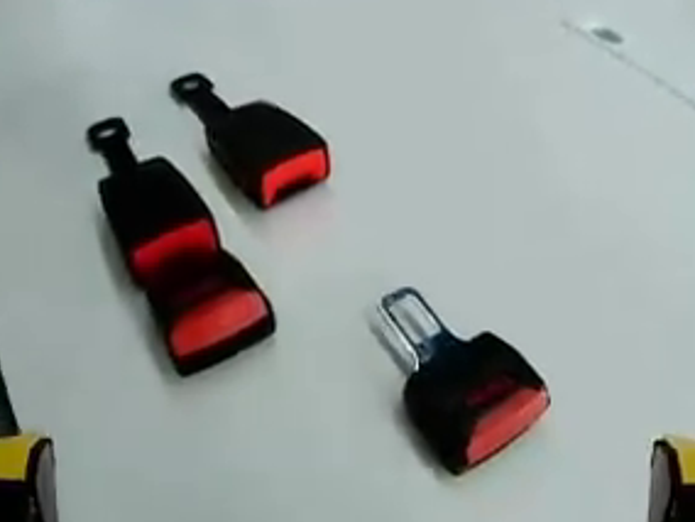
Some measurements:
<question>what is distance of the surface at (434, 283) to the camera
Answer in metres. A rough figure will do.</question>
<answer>Depth: 0.27 m.</answer>
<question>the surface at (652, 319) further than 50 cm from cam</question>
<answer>No</answer>
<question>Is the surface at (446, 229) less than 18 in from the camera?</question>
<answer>Yes</answer>
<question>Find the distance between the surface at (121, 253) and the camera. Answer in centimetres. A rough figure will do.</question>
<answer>Looks like 26 cm.</answer>
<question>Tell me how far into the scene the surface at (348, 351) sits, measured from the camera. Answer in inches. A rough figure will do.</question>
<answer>Approximately 10 in.</answer>
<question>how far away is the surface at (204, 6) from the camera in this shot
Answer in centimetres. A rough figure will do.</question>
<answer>48 cm, roughly.</answer>
